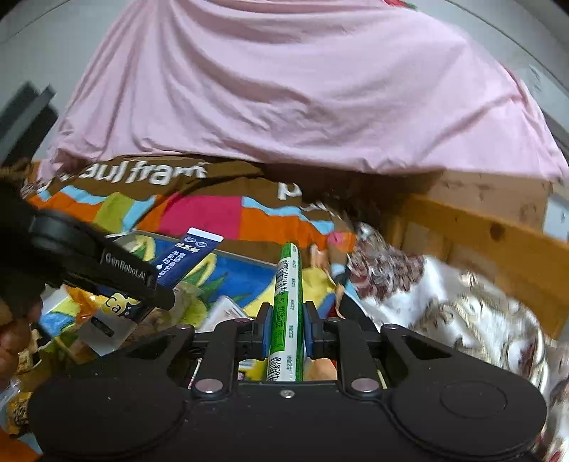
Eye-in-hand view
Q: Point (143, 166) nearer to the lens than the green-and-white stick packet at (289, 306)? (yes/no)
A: no
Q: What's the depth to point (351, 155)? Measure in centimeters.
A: about 51.1 cm
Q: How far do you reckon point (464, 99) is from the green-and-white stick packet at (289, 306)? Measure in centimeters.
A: about 57.6 cm
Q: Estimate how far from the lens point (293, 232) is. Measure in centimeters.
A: about 45.1 cm
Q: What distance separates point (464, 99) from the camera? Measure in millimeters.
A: about 408 mm
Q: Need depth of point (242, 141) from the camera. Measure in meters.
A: about 0.557 m
